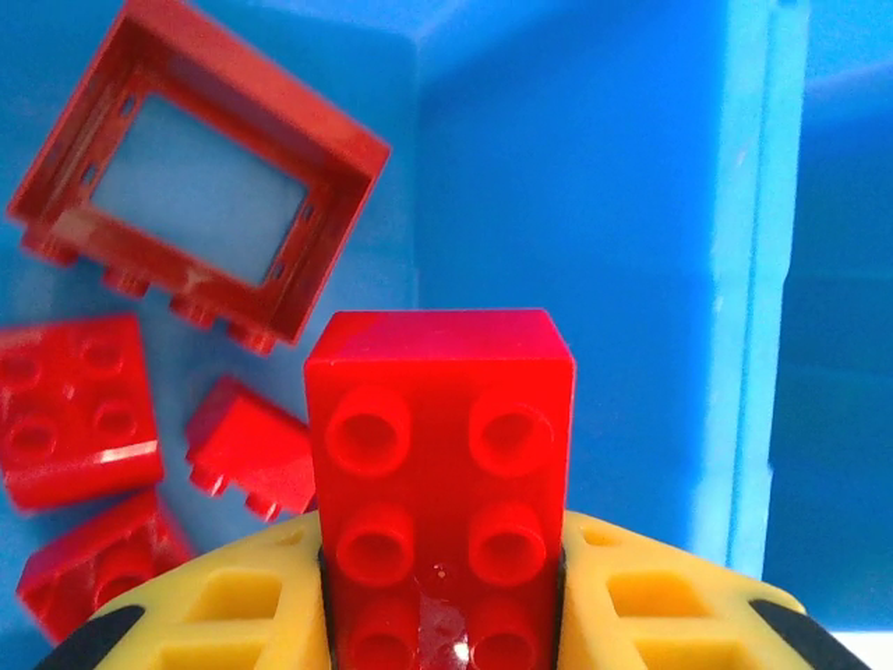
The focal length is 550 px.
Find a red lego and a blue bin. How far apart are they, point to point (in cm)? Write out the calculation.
Red lego: at (441, 408), depth ≈ 6.4 cm
Blue bin: at (593, 166), depth ≈ 11.4 cm
Difference across the image ≈ 5.4 cm
Depth difference = 11.4 − 6.4 = 5.0 cm
Total distance = √(difference across the image² + depth difference²) = √(5.4² + 5.0²) = 7.4 cm
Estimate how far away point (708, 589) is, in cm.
6.3
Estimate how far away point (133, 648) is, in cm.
5.4
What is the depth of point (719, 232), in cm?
9.2
